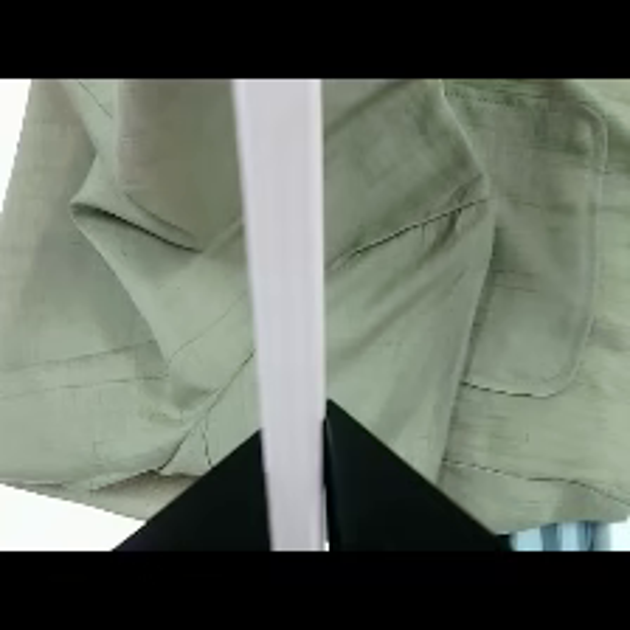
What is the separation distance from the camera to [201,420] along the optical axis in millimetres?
264

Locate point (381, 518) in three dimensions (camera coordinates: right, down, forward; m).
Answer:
(0.010, 0.022, 0.075)

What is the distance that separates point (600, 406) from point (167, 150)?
0.212m

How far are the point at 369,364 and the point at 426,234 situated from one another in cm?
6.2

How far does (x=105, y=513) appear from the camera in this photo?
277 mm

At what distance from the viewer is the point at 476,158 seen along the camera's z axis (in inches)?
11.87

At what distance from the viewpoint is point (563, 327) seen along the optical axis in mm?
298

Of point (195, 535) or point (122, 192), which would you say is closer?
point (195, 535)

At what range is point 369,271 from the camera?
29.1 centimetres

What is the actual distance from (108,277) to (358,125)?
0.418ft

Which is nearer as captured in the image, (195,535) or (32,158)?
(195,535)

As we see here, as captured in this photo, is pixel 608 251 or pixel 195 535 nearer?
pixel 195 535

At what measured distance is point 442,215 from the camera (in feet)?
0.967

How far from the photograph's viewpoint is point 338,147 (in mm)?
300

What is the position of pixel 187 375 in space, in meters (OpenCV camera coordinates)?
(-0.042, 0.020, 0.267)

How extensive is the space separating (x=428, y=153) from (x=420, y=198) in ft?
0.070

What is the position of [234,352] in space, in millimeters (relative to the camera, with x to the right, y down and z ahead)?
(-24, 11, 271)

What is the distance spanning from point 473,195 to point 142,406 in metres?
0.168

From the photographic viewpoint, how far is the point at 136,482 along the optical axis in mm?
274

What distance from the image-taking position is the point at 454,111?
0.308 metres

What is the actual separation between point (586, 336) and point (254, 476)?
9.96 inches
